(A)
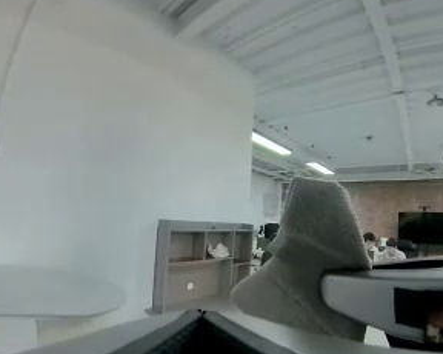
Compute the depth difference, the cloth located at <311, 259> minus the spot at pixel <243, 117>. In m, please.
-2.15 m.
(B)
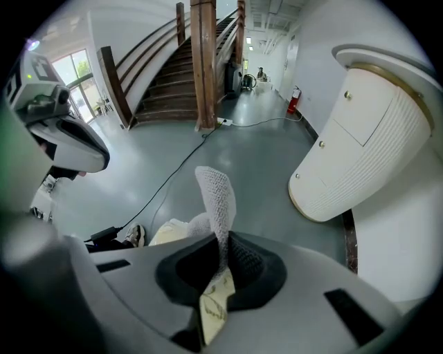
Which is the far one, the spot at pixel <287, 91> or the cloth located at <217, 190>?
The spot at pixel <287, 91>.
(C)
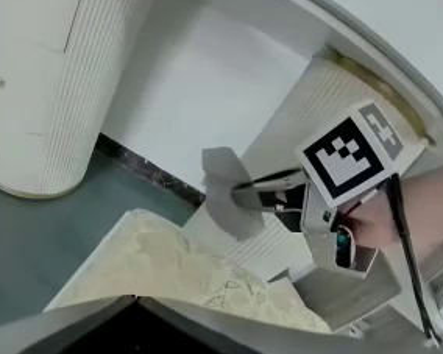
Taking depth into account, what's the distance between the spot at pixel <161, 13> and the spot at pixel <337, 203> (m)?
0.85 m.
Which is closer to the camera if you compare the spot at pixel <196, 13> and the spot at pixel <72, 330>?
The spot at pixel <72, 330>.
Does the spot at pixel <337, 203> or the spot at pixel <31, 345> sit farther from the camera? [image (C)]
The spot at pixel <337, 203>.
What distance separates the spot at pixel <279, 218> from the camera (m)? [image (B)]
0.54 m.
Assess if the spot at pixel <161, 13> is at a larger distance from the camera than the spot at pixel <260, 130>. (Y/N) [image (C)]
N.
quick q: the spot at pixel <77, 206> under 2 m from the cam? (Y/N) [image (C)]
Y.
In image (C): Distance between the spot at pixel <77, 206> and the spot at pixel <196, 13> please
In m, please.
0.80 m.
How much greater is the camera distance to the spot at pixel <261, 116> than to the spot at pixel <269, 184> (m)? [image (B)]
0.69 m.
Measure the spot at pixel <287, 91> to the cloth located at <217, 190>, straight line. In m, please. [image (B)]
3.26 m.
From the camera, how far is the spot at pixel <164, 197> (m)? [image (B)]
0.62 m.
